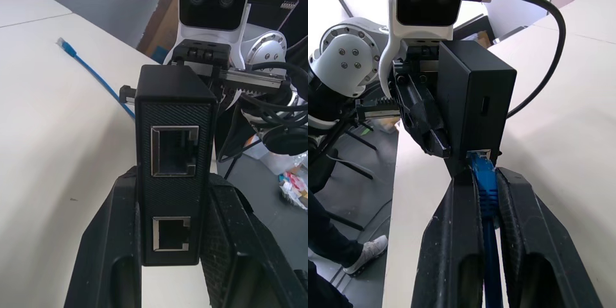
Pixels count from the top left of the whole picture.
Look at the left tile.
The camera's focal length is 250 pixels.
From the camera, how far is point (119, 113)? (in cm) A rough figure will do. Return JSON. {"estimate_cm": 36}
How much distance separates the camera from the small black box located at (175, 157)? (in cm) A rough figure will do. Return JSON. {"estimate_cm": 7}
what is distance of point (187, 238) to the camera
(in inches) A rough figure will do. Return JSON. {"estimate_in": 3}
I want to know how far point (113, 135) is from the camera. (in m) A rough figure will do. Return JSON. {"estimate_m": 0.32}
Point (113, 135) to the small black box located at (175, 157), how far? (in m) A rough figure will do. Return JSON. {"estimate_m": 0.25}
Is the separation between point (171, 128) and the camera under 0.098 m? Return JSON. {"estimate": true}
